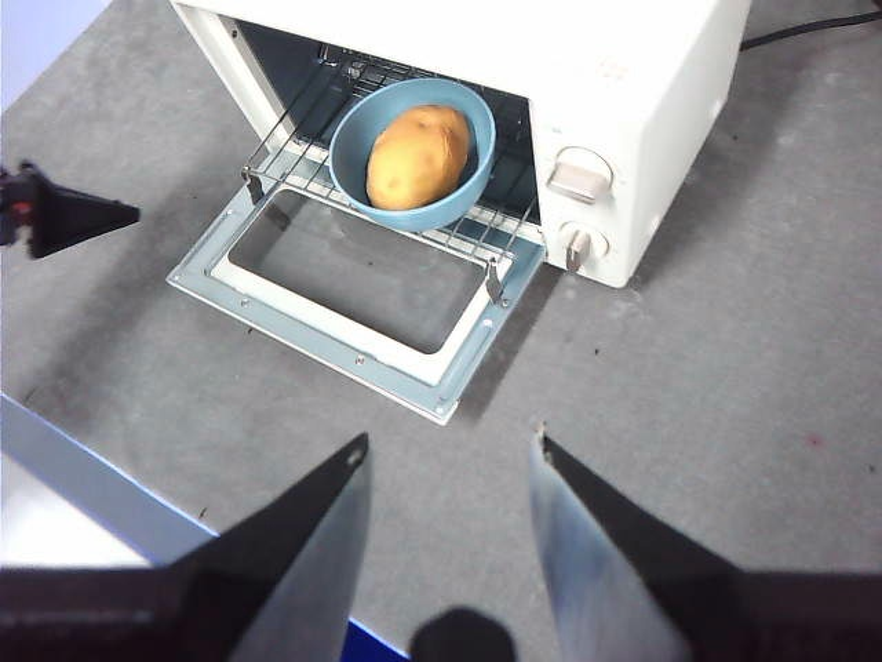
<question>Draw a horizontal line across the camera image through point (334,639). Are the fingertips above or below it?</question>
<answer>The fingertips appear above point (334,639) in the camera image.</answer>
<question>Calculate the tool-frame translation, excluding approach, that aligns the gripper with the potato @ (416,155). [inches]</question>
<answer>The gripper should go 0.9 inches to the left and 1.3 inches up.</answer>
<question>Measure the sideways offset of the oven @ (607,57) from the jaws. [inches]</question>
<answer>Just about 3.4 inches to the right.</answer>
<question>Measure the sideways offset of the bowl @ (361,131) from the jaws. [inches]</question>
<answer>Just about 2.5 inches to the left.</answer>
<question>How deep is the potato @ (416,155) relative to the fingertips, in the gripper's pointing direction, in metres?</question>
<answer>0.297 metres.</answer>
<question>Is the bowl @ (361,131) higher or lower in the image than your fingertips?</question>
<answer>The bowl @ (361,131) is higher in the image.</answer>
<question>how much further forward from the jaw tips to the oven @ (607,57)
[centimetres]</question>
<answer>Roughly 25.7 centimetres.</answer>
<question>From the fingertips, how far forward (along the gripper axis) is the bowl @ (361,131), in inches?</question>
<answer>13.7 inches forward.</answer>
